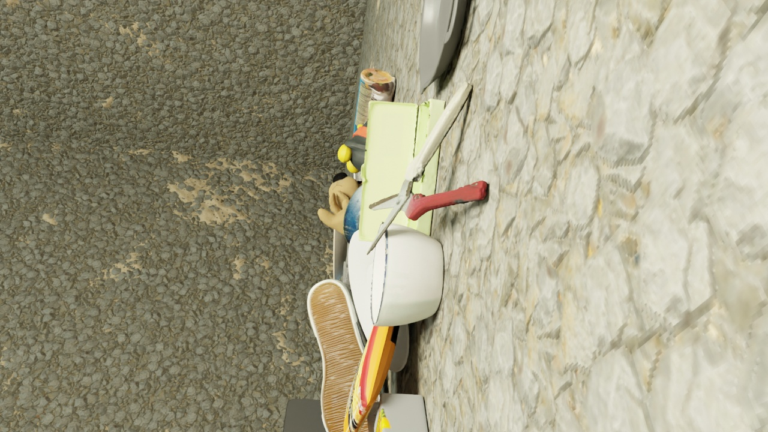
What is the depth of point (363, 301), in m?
0.790
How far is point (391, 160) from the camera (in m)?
0.667
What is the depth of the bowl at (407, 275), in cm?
60.4
